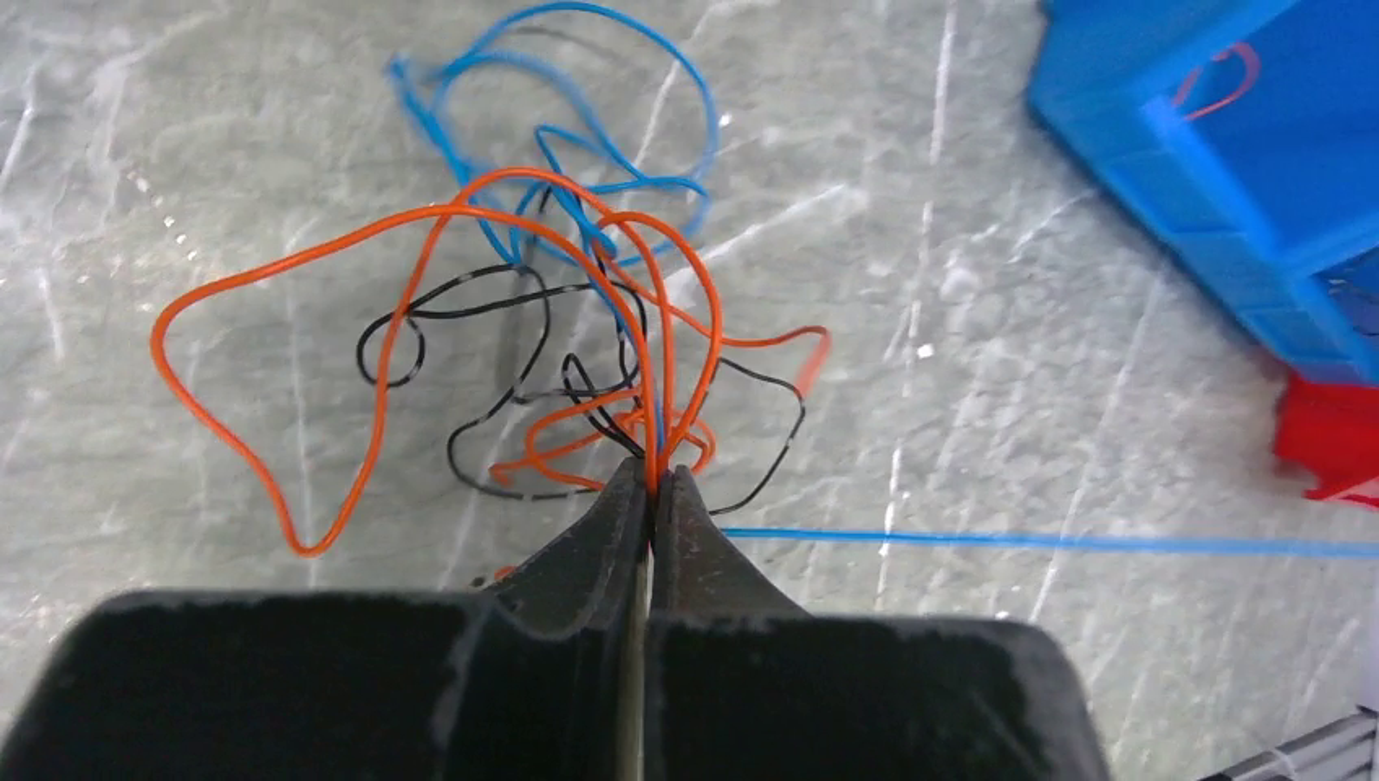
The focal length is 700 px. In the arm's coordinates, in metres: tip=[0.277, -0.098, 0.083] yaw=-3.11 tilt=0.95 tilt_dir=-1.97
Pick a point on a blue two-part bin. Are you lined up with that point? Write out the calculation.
Blue two-part bin: at (1209, 96)
Where the gripper would land, going straight down: (543, 438)
Error right in the image ≈ 0.363 m
Error up in the image ≈ 0.167 m
Image right, in the arm's axes = (cos(yaw), sin(yaw)) = (cos(-3.11), sin(-3.11)) = (-1.000, -0.032)
Image up, in the arm's axes = (-sin(yaw), cos(yaw)) = (0.032, -1.000)
Move = error right × image right + error up × image up = 0.363 × (-1.000, -0.032) + 0.167 × (0.032, -1.000) = (-0.358, -0.179) m
Target = tip + move = (0.277, -0.098) + (-0.358, -0.179) = (-0.081, -0.277) m
Distance to move = √((-0.358)² + (-0.179)²) = 0.400 m
Lined up (within 0.02 m)? 0.400 ≥ 0.02, so no
